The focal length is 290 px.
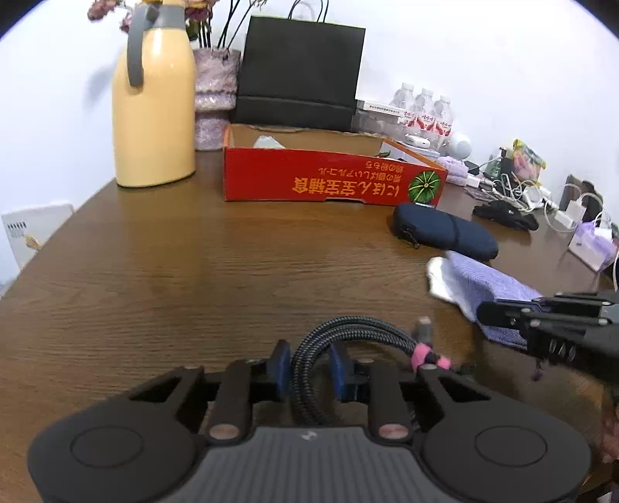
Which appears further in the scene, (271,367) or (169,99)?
(169,99)

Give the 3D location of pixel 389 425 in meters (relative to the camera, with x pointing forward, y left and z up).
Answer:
(0.063, -0.019, -0.036)

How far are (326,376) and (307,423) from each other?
35 millimetres

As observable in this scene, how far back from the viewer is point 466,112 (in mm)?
650

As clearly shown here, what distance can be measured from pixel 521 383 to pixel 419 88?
75.1 cm

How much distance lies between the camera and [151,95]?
286mm

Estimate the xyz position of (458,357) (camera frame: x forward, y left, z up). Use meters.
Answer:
(0.184, -0.108, -0.056)

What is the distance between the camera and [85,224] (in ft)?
0.869

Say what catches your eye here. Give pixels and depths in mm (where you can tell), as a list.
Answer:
- open red cardboard box (329, 182): 351 mm
- black paper bag (302, 74): 488 mm
- pink tie (422, 354)
- yellow thermos jug (155, 105): 298 mm
- vase (215, 97): 483 mm
- coiled black braided cable (348, 329)

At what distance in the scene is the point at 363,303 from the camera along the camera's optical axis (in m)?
0.219

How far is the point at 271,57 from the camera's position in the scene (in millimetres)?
457

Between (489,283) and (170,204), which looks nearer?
(489,283)

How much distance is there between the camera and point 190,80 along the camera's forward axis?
1.059 ft

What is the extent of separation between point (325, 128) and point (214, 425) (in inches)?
24.51

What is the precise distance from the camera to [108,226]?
0.876 ft

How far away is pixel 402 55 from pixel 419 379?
0.791m

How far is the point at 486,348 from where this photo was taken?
7.61 inches

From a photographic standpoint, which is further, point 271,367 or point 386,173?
point 386,173
